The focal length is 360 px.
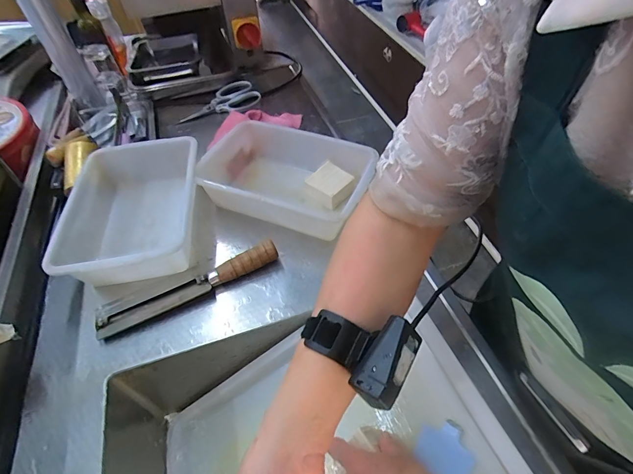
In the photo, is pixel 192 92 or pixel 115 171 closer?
pixel 115 171

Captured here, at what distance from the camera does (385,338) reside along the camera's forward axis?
29.2 cm

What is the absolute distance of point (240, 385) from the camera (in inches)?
21.34

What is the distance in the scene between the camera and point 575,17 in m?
0.145

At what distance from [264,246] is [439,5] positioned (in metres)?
2.075

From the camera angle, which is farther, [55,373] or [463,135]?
[55,373]

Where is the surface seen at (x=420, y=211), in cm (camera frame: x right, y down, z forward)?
(8.8, -2.2, 30.5)

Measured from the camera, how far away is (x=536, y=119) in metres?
0.201

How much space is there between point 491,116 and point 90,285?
563 millimetres

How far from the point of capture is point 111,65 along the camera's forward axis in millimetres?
864

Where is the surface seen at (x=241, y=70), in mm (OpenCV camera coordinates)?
(-206, -459, 989)

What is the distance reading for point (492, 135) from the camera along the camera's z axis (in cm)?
24.4

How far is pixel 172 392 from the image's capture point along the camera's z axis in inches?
21.40

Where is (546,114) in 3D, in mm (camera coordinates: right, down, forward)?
(124, -66, 192)

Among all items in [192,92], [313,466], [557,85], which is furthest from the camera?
[192,92]

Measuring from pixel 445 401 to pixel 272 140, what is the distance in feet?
1.724

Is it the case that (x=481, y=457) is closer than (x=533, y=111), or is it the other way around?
(x=533, y=111)

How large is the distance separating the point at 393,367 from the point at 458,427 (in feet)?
0.548

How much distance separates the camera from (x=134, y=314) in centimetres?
49.3

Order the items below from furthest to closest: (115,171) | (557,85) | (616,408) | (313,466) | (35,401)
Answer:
(115,171), (35,401), (313,466), (616,408), (557,85)

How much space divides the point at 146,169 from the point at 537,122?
0.647 metres

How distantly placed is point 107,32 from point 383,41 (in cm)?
184.7

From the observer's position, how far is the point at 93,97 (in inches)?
34.97
